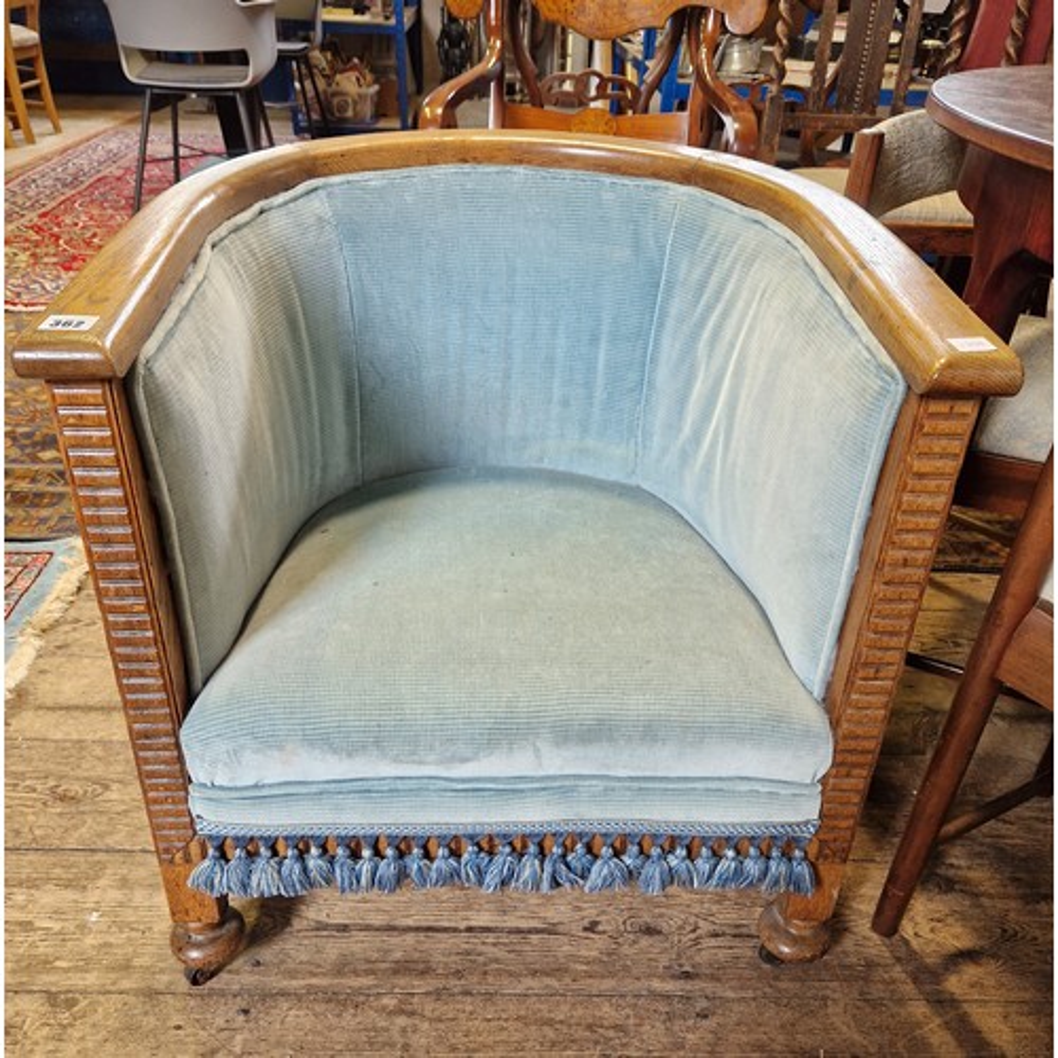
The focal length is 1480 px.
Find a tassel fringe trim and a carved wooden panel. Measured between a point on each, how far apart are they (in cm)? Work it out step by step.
Tassel fringe trim: at (502, 866), depth ≈ 120.2 cm
Carved wooden panel: at (130, 595), depth ≈ 106.5 cm
Gap across the image ≈ 34.8 cm
Depth gap = 120.2 - 106.5 = 13.7 cm
Straight-line distance = √(gap across the image² + depth gap²) = √(34.8² + 13.7²) = 37.4 cm
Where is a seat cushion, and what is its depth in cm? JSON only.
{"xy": [506, 673], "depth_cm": 113.0}
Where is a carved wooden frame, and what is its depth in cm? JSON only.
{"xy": [140, 555], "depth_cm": 105.2}
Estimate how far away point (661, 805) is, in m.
1.173
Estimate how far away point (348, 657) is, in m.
1.133
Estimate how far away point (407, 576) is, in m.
1.216
